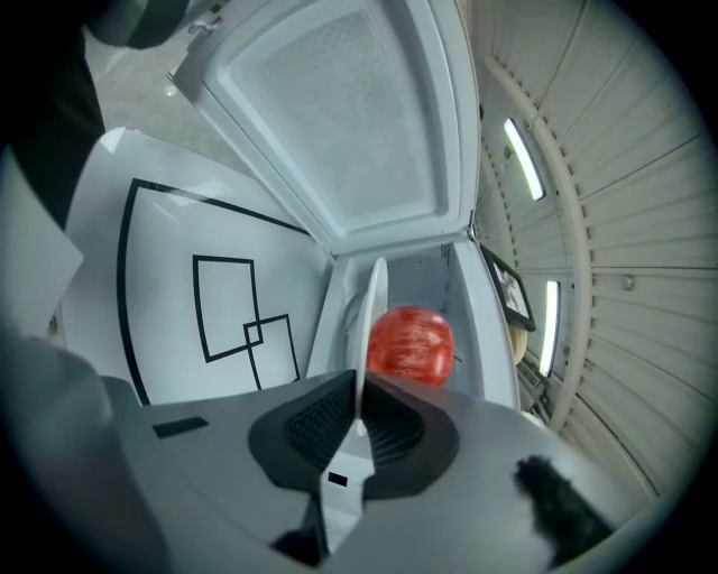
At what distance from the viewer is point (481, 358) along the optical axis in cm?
14.1

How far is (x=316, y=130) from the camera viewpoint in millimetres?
137

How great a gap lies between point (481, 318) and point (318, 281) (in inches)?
9.74

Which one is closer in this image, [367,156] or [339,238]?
[367,156]

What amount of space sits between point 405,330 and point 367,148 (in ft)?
0.618

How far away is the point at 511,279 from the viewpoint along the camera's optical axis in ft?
0.787

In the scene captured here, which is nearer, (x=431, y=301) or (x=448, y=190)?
(x=448, y=190)

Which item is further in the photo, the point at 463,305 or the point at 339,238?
the point at 339,238

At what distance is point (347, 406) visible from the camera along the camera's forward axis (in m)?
0.094

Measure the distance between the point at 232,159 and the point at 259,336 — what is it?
0.686 feet

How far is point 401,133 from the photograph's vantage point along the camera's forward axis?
0.446 feet

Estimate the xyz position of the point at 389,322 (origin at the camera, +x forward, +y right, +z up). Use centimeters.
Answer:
(13.8, 2.3, -3.0)

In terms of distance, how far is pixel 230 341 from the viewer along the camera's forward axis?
143mm

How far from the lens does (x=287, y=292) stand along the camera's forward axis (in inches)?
8.95

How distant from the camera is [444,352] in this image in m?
0.125

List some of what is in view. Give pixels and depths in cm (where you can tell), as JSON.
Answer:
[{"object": "plate", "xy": [369, 309]}, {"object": "apple", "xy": [410, 343], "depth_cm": 12.6}]

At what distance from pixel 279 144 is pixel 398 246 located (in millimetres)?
218

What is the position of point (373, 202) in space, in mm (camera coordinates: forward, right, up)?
(221, 16, 116)
